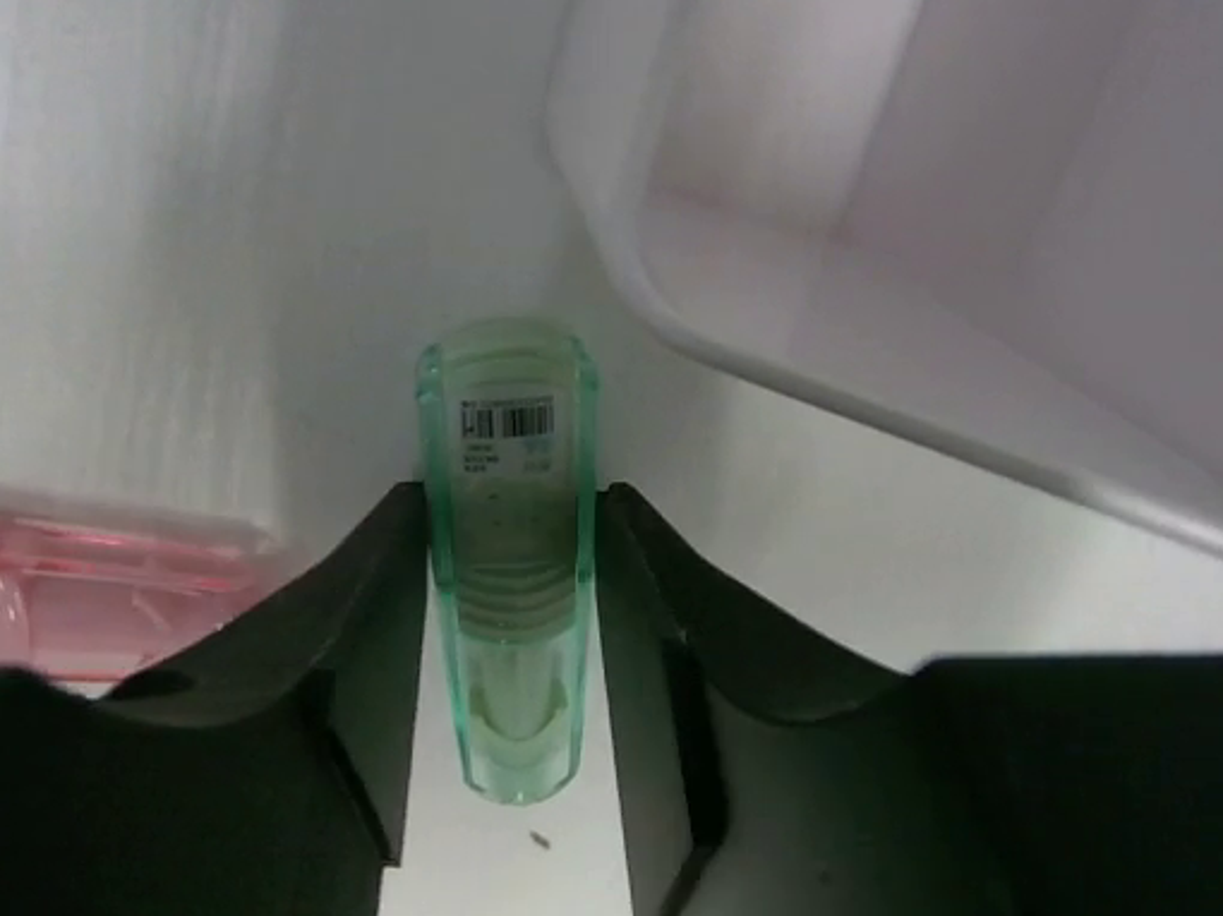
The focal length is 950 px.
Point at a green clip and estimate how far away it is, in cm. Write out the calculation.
Pixel: (509, 507)
Edge pixels: (432, 562), (593, 562)
Apparent size = 593 − 432 = 161 px
Physical size ≈ 2.4 cm
Depth = focal length × physical size ÷ apparent size = 950 × 2.4 ÷ 161 = 14.2 cm
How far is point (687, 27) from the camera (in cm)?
12.6
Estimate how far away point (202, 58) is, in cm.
12.7
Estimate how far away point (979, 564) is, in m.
0.16
